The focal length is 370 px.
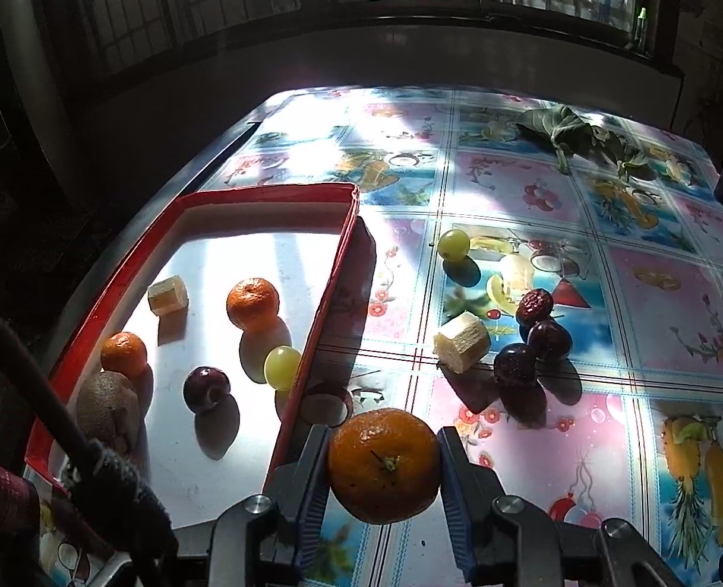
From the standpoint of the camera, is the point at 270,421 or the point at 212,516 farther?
the point at 270,421

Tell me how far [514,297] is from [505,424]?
0.10 metres

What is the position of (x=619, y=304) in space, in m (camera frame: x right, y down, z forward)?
(0.192, 0.002, 0.226)

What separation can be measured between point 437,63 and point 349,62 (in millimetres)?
306

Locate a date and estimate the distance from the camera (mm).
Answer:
[534, 306], 211 mm

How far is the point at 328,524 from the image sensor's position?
0.15 meters

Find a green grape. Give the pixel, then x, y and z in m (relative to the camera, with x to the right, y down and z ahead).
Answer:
(453, 244), at (0.066, -0.037, 0.259)

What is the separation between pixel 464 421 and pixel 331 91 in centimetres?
59.7

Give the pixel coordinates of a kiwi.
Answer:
[109,406]

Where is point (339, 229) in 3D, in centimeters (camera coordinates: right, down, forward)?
(-1.9, -5.4, 30.8)

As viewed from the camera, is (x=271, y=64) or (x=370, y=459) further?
(x=271, y=64)

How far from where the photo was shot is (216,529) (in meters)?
0.06

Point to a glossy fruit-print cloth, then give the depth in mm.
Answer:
(686, 326), 203 mm

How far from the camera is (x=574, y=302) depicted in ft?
0.76

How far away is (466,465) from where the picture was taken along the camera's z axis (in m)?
0.09

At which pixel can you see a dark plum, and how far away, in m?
[205, 389], 0.190 m

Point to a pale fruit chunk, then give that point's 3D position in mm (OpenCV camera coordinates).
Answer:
(168, 294), at (-148, -3, 253)

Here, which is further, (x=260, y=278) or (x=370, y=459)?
(x=260, y=278)

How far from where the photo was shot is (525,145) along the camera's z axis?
1.350 ft

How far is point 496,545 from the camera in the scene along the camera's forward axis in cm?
6.1

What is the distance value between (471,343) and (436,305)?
54 millimetres

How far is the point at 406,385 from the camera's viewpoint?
205 millimetres

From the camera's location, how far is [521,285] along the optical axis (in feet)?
0.81
